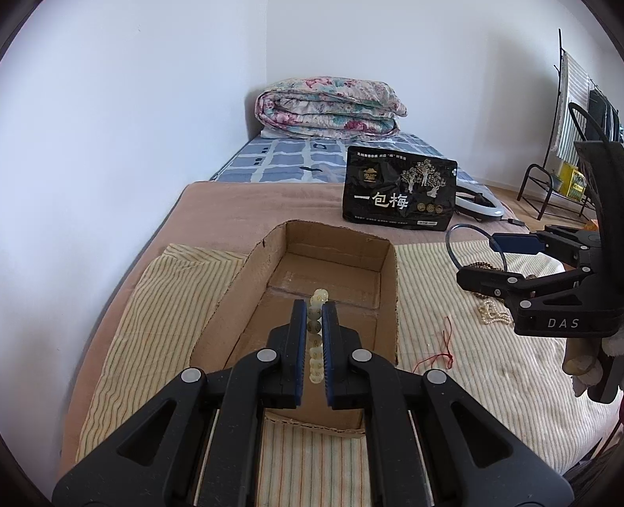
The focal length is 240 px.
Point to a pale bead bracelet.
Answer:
(316, 333)

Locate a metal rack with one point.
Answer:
[548,183]

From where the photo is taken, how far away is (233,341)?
252 mm

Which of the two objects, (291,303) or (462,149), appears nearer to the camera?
(291,303)

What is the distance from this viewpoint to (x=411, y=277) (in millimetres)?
361

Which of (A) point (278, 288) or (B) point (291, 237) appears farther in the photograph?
(B) point (291, 237)

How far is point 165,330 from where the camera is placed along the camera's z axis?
0.262 metres

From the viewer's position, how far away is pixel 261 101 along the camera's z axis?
942 millimetres

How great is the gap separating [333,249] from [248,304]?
0.151 metres

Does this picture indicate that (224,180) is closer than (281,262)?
No

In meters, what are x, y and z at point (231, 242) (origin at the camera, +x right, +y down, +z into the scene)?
(-0.142, -0.018, 0.414)

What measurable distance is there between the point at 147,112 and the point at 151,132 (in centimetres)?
4.7

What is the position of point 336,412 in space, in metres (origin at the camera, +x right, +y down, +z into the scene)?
(0.025, 0.158, 0.204)

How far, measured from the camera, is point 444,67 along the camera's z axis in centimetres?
112.3

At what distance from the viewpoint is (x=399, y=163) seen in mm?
427

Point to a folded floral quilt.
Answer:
(327, 108)

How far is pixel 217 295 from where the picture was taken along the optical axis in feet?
1.033

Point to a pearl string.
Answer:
(493, 313)

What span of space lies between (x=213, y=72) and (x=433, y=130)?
1527 millimetres

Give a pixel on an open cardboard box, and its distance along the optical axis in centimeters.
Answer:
[385, 250], 33.7 centimeters

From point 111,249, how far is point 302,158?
0.692 metres

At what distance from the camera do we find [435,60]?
3.610 ft
